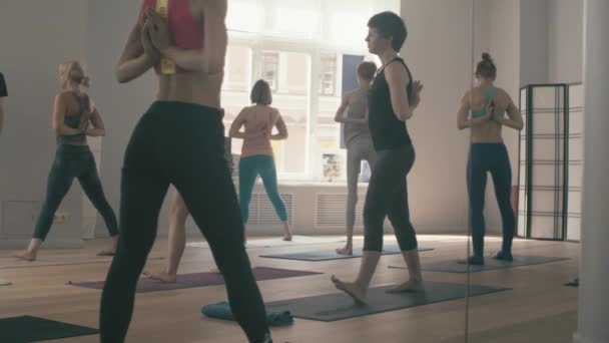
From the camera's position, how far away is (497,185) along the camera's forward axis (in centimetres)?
245

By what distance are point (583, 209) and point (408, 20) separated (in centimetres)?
186

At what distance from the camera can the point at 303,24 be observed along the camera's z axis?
335 inches

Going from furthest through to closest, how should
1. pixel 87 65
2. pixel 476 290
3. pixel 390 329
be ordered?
1. pixel 87 65
2. pixel 476 290
3. pixel 390 329

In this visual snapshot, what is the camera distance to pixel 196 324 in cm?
287

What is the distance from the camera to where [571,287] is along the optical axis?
305 centimetres

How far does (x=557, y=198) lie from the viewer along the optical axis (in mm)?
2541

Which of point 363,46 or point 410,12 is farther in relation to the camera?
point 363,46

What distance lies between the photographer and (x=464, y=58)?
8.63 feet

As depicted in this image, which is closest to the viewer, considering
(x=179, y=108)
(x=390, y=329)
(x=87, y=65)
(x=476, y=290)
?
(x=179, y=108)

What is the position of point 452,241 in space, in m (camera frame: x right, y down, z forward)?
(0.50, 0.23, 2.75)

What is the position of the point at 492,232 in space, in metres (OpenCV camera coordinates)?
(0.56, 0.18, 2.43)

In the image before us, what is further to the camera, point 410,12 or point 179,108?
point 410,12

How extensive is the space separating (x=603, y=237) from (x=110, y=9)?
5809 millimetres

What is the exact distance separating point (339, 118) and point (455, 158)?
3.09m

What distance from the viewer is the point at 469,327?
289 cm

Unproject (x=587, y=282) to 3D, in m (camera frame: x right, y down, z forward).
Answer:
(0.78, 0.30, 2.24)

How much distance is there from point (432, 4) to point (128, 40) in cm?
191

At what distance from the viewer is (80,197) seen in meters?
6.01

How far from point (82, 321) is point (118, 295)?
3.61 feet

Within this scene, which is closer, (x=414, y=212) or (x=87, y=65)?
(x=414, y=212)

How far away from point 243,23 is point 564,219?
5.97m

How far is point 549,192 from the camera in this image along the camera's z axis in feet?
8.21
